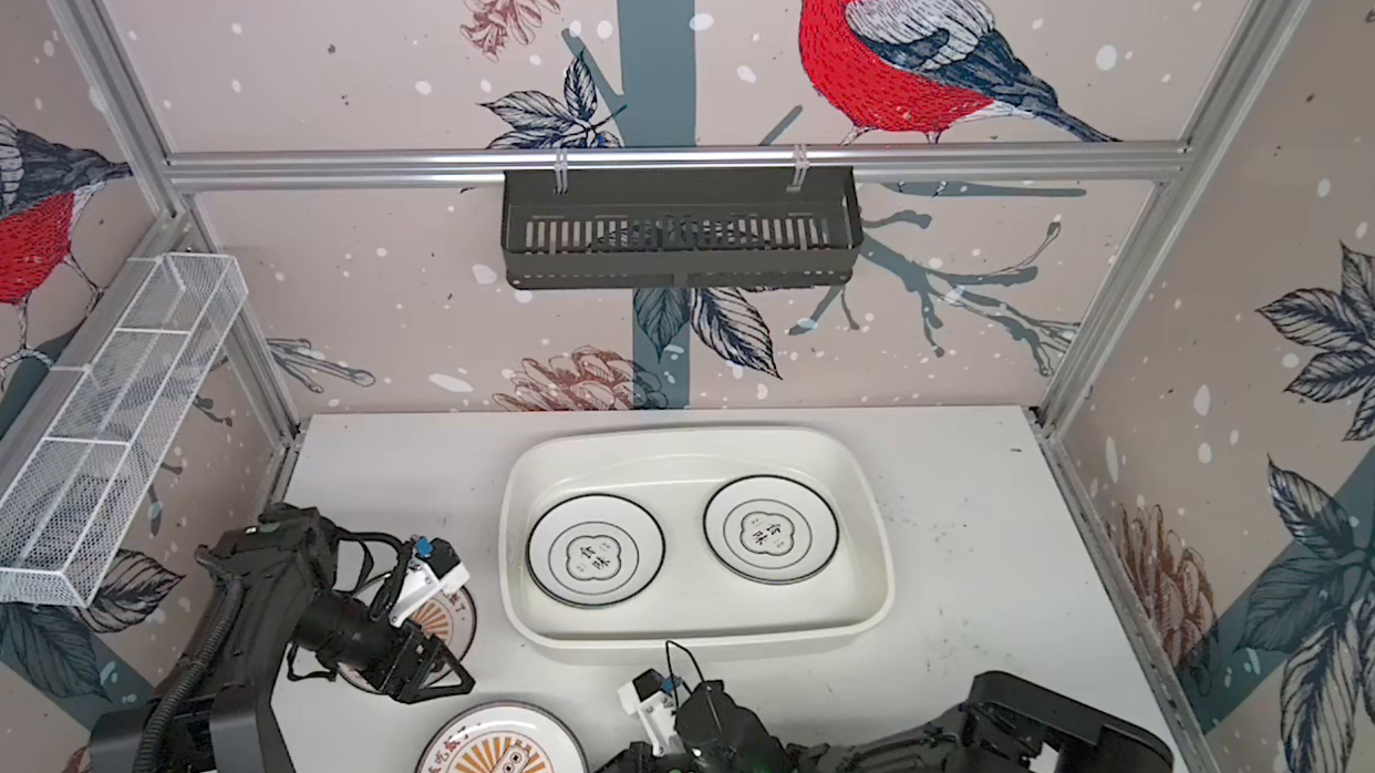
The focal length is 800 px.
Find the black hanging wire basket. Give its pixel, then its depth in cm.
(622, 227), 108.1 cm
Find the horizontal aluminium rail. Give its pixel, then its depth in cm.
(26, 157), 77.0 cm
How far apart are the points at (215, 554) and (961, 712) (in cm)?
56.0
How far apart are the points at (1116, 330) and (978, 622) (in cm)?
46.6
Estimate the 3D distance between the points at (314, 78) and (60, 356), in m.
0.401
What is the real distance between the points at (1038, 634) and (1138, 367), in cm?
38.5
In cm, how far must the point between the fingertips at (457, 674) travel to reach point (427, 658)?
9.1
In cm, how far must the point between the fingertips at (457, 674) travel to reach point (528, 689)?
14.7
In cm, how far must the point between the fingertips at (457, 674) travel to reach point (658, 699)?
20.8
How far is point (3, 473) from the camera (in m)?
0.695
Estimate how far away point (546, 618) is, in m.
1.001
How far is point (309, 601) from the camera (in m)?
0.638
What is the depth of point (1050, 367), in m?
1.213
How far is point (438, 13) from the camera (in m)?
0.856
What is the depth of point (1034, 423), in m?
1.248
